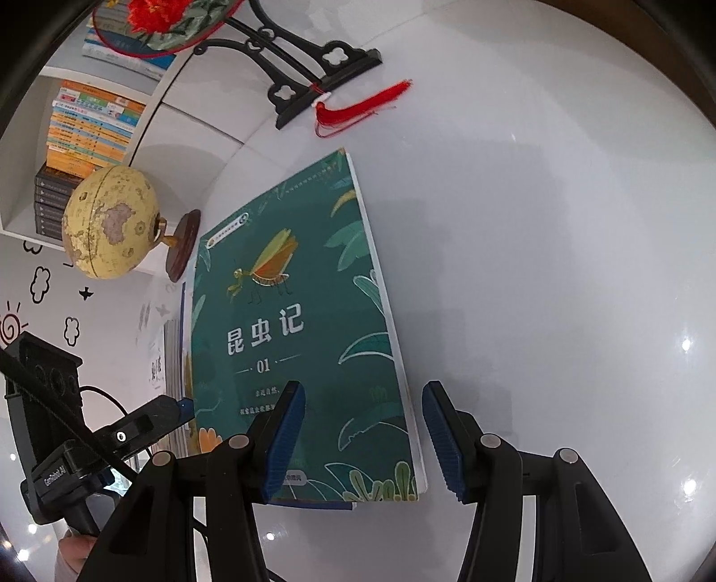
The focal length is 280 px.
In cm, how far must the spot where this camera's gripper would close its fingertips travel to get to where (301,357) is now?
4.1

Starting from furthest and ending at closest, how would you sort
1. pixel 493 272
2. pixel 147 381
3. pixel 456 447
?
pixel 147 381, pixel 493 272, pixel 456 447

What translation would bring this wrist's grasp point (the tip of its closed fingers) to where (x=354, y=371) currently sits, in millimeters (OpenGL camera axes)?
(-5, 10, -3)

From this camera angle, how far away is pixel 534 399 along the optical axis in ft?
0.320

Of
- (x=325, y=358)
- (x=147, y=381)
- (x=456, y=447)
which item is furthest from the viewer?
(x=147, y=381)

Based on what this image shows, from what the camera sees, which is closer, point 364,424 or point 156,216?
point 364,424

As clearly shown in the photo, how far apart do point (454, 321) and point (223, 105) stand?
0.434 m

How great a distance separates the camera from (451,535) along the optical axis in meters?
0.102

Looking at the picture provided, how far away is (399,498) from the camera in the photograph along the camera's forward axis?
0.350 ft

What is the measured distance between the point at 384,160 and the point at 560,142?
0.386ft

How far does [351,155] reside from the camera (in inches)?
7.51

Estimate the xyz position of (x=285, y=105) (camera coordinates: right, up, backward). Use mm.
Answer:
(-95, 264, -261)

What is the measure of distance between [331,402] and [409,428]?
41 millimetres

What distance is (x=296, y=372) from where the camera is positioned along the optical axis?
14.6 centimetres

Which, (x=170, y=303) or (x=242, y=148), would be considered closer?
(x=242, y=148)

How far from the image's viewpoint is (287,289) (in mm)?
163

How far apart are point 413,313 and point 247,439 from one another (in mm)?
98

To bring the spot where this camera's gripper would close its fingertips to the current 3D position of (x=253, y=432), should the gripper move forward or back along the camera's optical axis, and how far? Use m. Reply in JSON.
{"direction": "back", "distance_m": 0.045}

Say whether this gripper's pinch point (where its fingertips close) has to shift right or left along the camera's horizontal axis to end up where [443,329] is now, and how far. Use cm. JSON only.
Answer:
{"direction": "right", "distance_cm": 3.8}

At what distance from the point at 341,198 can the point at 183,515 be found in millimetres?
176

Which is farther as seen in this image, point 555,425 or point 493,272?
point 493,272

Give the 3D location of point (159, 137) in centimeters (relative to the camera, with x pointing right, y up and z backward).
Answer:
(-32.9, 29.1, -28.3)

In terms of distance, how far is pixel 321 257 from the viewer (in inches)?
6.19

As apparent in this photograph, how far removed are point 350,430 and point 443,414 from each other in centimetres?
5.4

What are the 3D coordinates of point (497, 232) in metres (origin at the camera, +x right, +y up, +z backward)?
(0.066, 0.041, -0.119)

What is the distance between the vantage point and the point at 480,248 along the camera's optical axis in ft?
0.404

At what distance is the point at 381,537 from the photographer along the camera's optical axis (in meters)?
0.121
